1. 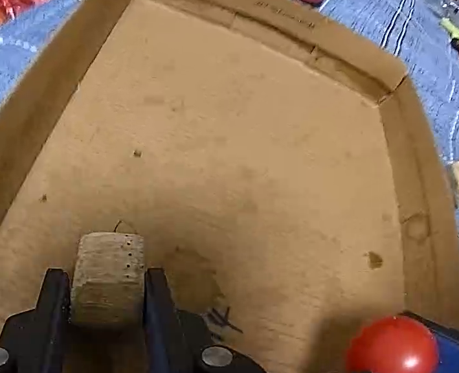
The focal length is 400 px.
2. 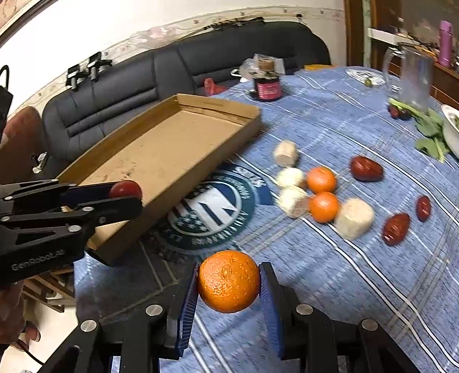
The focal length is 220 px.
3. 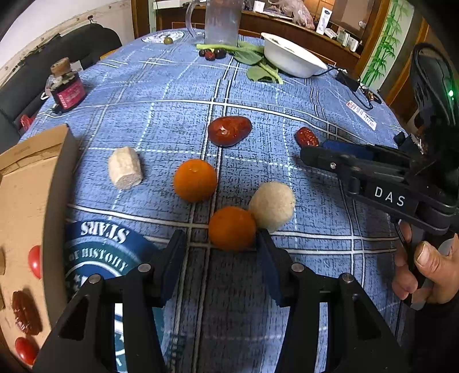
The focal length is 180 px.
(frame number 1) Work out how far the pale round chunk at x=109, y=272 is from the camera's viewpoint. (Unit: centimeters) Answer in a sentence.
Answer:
In camera coordinates, the pale round chunk at x=109, y=272 has a depth of 10.3 cm.
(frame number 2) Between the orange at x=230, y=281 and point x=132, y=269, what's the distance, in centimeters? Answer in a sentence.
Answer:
The vector from the orange at x=230, y=281 to point x=132, y=269 has a length of 15.1 cm.
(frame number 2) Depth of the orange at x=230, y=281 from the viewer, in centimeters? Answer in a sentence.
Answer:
Judging by eye, the orange at x=230, y=281 is 9.9 cm from the camera.
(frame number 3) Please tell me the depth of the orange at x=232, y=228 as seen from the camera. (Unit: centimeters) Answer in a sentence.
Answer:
The orange at x=232, y=228 appears at a camera distance of 10.7 cm.
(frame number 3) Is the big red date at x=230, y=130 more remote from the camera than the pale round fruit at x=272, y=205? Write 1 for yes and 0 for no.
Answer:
1
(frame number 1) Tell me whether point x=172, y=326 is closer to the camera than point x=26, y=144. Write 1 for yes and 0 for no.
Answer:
1
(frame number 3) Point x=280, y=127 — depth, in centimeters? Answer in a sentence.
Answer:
Judging by eye, point x=280, y=127 is 19.4 cm from the camera.
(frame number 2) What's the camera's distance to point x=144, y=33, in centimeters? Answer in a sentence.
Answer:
The camera sees point x=144, y=33 at a depth of 93.8 cm.
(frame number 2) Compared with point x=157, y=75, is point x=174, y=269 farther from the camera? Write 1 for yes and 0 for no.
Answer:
0
